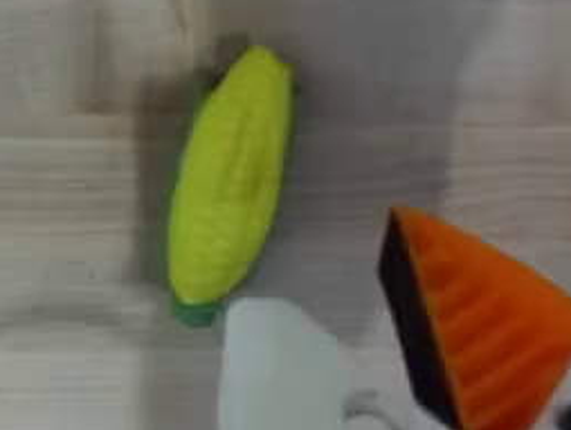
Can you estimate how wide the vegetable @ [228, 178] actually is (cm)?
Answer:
roughly 3.3 cm
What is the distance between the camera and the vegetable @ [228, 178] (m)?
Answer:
roughly 0.258 m
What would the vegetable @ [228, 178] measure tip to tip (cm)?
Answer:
roughly 9.6 cm
